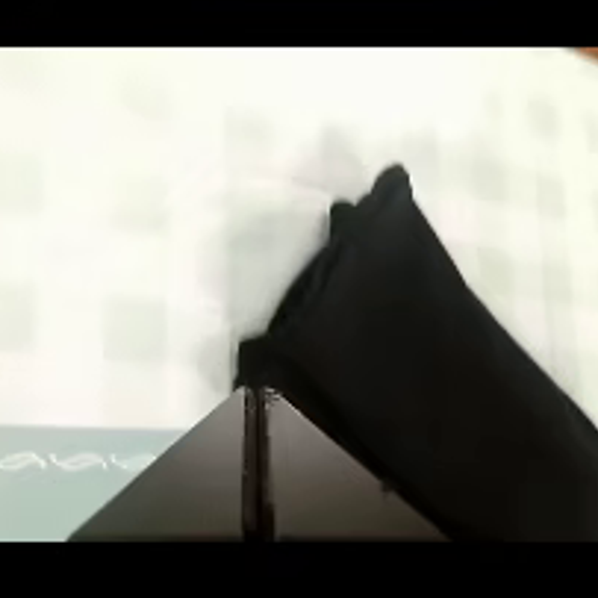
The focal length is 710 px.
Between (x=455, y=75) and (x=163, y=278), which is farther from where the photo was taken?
(x=455, y=75)

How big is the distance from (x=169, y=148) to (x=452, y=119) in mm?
253

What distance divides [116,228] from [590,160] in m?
0.456

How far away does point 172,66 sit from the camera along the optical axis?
0.460 m

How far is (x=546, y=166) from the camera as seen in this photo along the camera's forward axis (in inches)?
24.86

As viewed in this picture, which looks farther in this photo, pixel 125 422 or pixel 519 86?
pixel 519 86

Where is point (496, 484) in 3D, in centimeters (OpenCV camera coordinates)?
(14.8, 14.0, 53.7)

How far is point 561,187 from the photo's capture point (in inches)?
25.08

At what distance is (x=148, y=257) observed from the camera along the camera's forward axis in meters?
0.432

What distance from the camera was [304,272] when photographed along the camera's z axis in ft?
1.607

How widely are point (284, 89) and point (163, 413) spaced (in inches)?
9.58

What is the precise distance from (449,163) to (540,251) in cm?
11.5

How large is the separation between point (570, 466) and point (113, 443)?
37.3cm

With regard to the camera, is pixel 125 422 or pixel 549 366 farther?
pixel 549 366

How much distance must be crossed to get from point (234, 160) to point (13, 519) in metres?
0.259

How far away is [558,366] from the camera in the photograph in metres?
0.601

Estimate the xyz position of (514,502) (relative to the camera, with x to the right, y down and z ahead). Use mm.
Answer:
(163, 154, 542)

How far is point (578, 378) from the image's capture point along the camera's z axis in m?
0.611

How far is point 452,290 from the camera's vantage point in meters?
0.550

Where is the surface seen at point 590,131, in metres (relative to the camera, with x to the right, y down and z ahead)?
(0.270, -0.156, 0.670)

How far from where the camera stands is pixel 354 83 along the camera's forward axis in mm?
539
